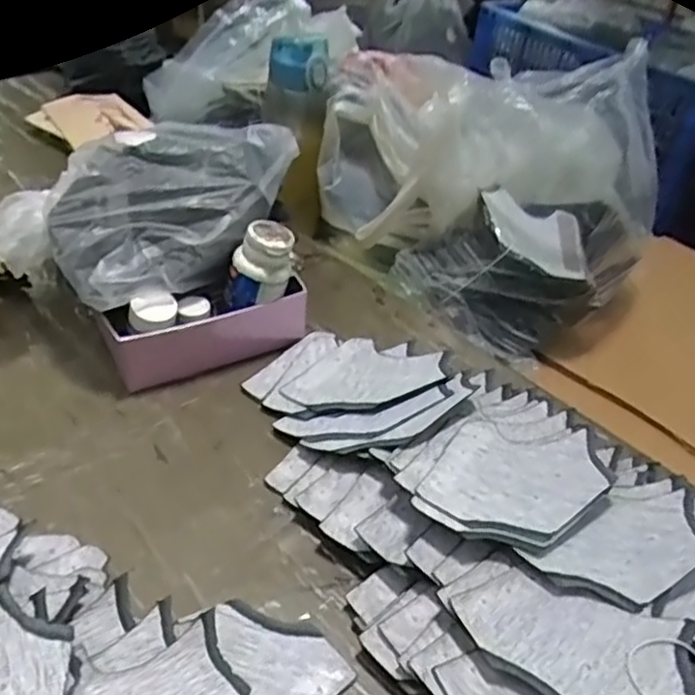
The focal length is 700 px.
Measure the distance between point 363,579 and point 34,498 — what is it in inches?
9.36

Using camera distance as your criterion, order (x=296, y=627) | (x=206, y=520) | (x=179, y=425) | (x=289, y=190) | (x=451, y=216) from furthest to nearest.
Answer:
(x=289, y=190)
(x=451, y=216)
(x=179, y=425)
(x=206, y=520)
(x=296, y=627)

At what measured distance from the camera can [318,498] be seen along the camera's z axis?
491 mm

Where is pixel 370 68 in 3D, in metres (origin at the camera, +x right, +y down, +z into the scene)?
(0.025, -0.313, 0.778)

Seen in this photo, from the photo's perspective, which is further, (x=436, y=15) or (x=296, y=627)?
(x=436, y=15)

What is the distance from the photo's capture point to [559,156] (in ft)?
2.354

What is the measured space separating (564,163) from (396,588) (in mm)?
488

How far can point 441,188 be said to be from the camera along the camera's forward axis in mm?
692

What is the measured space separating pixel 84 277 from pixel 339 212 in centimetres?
31.9

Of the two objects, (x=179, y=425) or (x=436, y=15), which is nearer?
(x=179, y=425)

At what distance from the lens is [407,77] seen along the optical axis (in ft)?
2.712

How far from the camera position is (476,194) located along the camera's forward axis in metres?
0.687

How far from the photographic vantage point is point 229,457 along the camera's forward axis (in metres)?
0.531

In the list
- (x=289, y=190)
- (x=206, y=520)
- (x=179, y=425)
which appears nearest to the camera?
(x=206, y=520)

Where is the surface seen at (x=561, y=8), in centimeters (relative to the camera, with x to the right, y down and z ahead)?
(49.6, -78.5, 160.9)

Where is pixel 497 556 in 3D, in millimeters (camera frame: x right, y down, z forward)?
(96, 134, 447)

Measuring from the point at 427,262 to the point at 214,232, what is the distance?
0.783ft

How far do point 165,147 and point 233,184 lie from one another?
0.201ft

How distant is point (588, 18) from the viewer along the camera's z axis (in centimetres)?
156.0

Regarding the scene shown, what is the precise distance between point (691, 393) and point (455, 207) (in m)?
0.795

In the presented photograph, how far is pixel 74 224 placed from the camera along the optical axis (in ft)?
1.770

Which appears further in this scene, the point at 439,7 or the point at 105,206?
the point at 439,7

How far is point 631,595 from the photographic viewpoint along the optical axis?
43.7 centimetres
